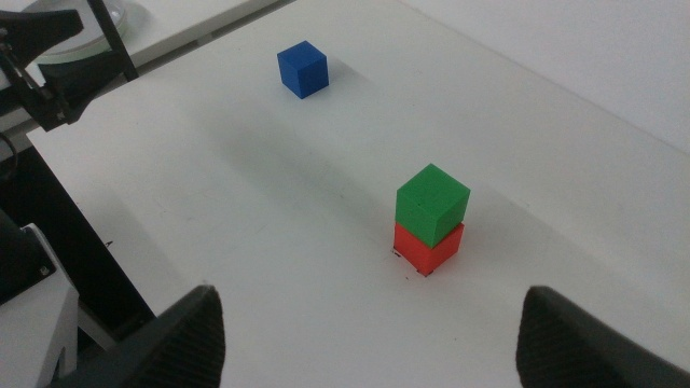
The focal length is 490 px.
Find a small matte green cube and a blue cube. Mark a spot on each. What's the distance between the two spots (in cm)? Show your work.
Small matte green cube: at (432, 195), depth ≈ 44.7 cm
Blue cube: at (303, 66), depth ≈ 66.1 cm
Difference across the image ≈ 22.1 cm
Depth difference = 66.1 − 44.7 = 21.4 cm
Distance = √(difference across the image² + depth difference²) = √(22.1² + 21.4²) = 30.8 cm
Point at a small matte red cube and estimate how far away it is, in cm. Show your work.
Pixel: (425, 258)
Edges: (396, 249), (458, 249)
Span in pixels = 458 − 396 = 62 px
Physical span ≈ 6.6 cm
Depth = focal length × physical span ÷ span in pixels = 490 × 6.6 ÷ 62 = 52.2 cm
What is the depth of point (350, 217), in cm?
56.9
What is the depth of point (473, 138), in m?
0.637
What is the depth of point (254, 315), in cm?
50.1
